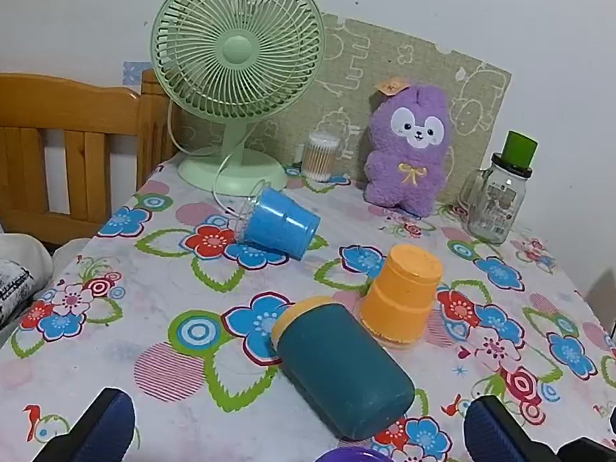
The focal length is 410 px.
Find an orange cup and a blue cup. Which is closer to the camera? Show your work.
Orange cup: pixel (397, 306), depth: about 35.4 cm
Blue cup: pixel (272, 222), depth: about 44.1 cm
Depths: 35.4 < 44.1
Closer to the camera: orange cup
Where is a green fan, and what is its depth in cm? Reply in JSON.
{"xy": [239, 34], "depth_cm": 41.5}
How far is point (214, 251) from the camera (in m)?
0.453
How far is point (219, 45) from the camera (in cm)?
42.0
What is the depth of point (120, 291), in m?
0.363
